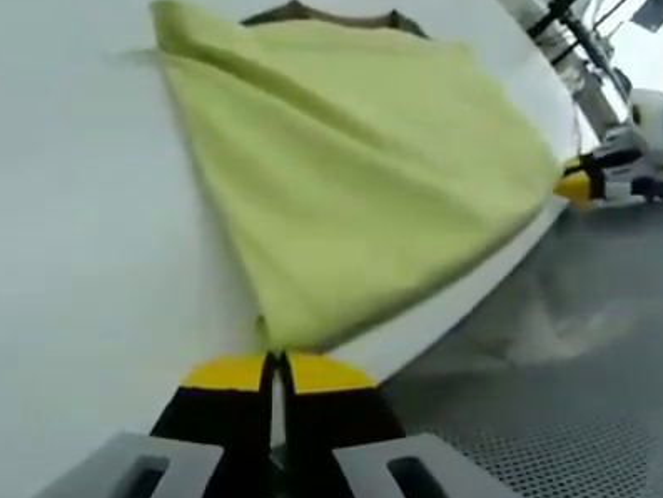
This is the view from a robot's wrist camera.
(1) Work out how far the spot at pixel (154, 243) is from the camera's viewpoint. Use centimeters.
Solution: 13.2
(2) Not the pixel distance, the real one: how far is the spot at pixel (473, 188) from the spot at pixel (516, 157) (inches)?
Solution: 4.6
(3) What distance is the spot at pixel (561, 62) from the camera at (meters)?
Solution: 1.437
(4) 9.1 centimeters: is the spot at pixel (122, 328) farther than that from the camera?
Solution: yes
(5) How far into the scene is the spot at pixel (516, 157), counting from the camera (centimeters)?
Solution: 31.8
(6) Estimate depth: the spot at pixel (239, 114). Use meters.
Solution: 0.171
